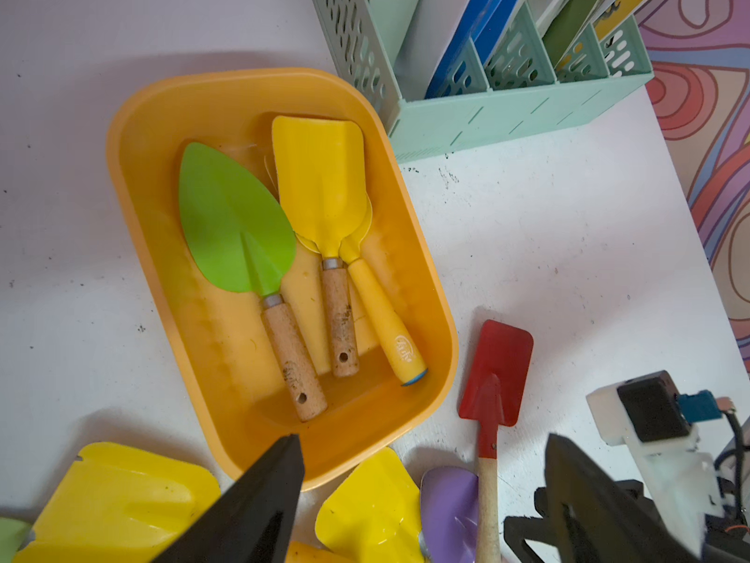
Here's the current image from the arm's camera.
Input: From the camera's view, which way, left or right, would the green shovel at (239, 235) need to slide to meet the gripper?
Output: right
Input: Suppose the image is a map with north at the top. Is the red shovel at (492, 395) north of the green shovel at (239, 235)?
Output: no
Input: Told to pick the object farther left in the photo, which should the robot choose: the yellow handle at (396, 341) or the green shovel at (239, 235)?
Output: the green shovel
Input: When a scanner sweeps this picture from top to bottom, does it reach the yellow handle at (396, 341) later than the green shovel at (239, 235)?
Output: yes
Input: If the left and right halves of the photo were swapped, would the part of the shallow yellow-orange plastic storage box at (221, 108) end up in the left half?
Output: no
Input: Would pulling the shallow yellow-orange plastic storage box at (221, 108) to the right bring it closer to the centre of the photo?
Output: yes
